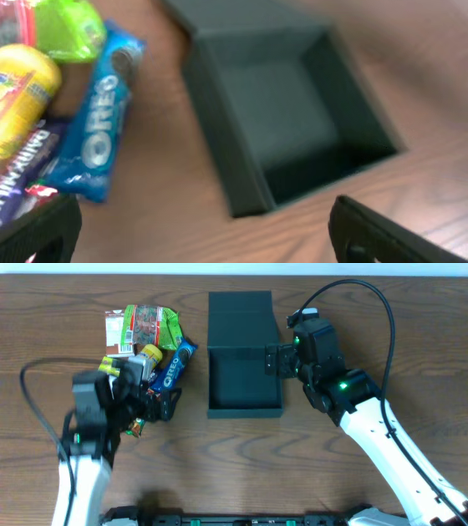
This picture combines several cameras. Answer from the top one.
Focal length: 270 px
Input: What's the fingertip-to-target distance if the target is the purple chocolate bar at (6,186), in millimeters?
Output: ~200 millimeters.
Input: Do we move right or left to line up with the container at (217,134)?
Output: Right.
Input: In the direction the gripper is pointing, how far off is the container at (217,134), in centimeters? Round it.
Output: ~17 centimeters.
